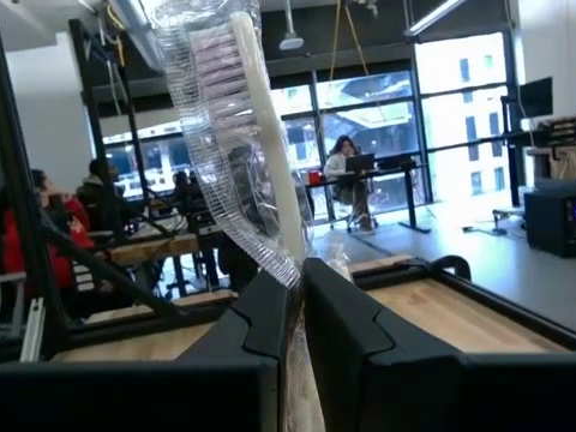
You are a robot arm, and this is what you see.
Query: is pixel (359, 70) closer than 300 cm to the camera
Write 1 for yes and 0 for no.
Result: 0
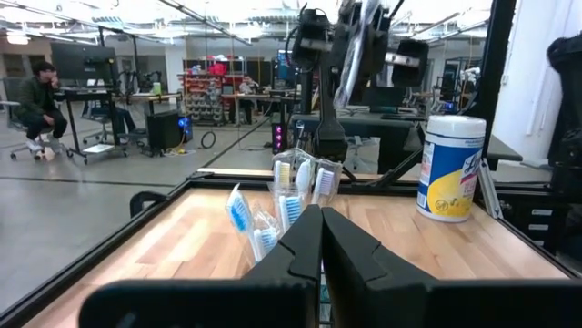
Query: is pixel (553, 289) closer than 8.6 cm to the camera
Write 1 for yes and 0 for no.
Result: 1
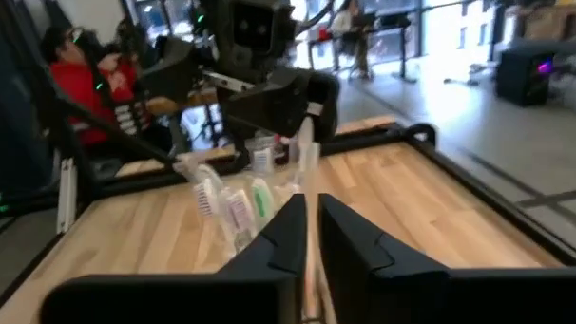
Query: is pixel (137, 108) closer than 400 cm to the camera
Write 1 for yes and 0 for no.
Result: 1
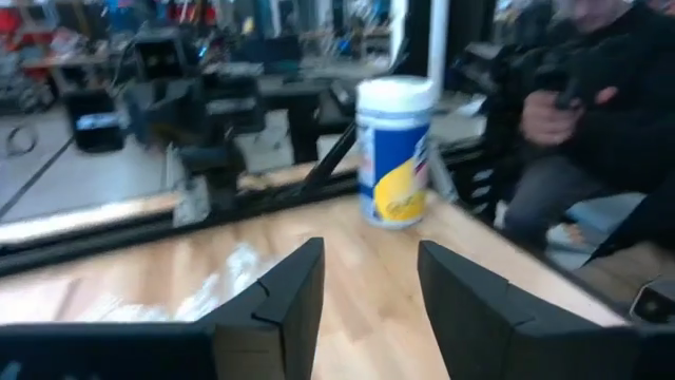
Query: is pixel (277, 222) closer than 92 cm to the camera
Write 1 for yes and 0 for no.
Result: 1
